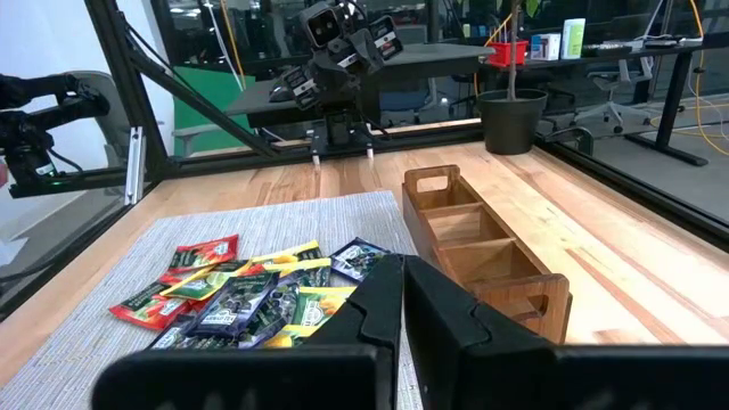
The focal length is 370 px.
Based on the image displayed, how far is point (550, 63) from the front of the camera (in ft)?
7.908

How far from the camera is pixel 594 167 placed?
0.541 meters

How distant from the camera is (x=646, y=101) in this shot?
3.508 meters

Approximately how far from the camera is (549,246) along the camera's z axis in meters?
0.388

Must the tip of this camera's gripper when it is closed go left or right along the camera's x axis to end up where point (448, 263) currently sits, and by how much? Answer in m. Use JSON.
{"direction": "right", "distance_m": 0.052}

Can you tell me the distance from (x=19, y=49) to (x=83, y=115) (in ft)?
6.304

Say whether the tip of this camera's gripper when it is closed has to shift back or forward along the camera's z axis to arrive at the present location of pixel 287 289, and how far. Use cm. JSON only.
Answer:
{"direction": "forward", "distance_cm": 24.0}

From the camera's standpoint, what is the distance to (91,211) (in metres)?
0.580

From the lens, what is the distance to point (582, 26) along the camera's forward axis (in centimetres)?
232.8

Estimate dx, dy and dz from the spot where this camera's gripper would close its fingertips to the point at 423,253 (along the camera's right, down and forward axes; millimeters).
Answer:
(41, 27, 254)

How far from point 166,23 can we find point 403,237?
11.146 feet

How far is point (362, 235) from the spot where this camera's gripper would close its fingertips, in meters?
0.332

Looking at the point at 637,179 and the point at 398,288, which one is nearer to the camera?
the point at 398,288

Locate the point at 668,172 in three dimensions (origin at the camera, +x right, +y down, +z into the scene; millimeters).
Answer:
(2062, -240, 2531)

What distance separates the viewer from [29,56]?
77.08 inches

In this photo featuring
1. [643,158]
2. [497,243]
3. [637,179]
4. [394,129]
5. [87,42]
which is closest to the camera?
[497,243]

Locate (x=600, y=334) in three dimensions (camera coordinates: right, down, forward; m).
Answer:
(0.176, 0.097, 0.279)

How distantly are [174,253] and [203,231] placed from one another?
0.056 m

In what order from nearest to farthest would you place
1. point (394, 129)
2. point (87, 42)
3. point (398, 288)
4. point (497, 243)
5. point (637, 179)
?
point (398, 288) < point (497, 243) < point (637, 179) < point (394, 129) < point (87, 42)

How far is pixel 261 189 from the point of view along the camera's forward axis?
601 mm

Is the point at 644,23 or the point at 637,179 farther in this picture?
the point at 644,23

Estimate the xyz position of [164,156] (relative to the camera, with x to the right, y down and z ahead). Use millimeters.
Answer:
(-389, -95, 692)

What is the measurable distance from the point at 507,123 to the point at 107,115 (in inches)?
29.07

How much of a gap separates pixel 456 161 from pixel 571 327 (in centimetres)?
39.5

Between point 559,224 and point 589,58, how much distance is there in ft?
8.438

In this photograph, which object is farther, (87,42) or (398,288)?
(87,42)

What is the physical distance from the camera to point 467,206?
0.394 m
